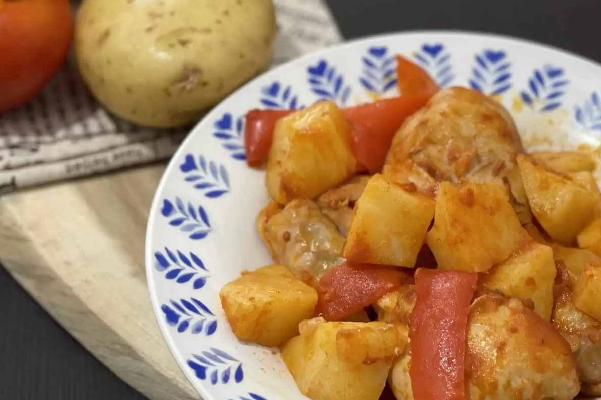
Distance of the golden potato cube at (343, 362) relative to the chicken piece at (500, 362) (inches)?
2.5
